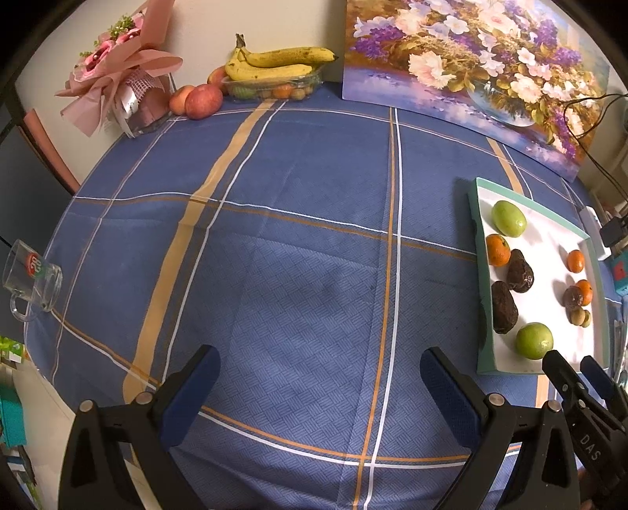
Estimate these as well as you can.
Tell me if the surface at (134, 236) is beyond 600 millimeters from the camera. No.
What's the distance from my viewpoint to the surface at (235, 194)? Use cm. About 26.0 centimeters.
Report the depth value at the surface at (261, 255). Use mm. About 228 millimeters.
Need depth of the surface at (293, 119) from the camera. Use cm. About 32.1 centimeters.
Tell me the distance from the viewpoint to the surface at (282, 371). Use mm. About 186 millimeters.
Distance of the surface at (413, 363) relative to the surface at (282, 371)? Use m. About 0.112 meters.
